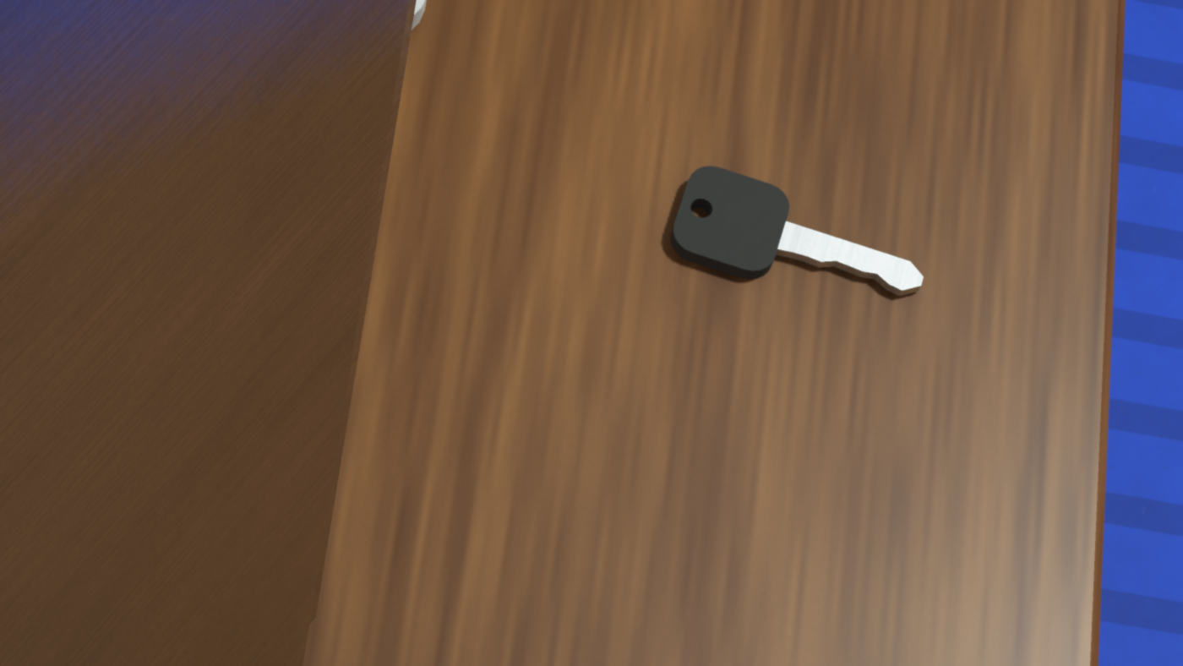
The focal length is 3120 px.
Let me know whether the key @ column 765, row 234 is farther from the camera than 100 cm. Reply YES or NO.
NO.

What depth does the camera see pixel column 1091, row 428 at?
About 55.4 cm.

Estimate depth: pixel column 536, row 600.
About 52.2 cm.

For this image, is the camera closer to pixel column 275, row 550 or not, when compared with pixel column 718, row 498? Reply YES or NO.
YES.

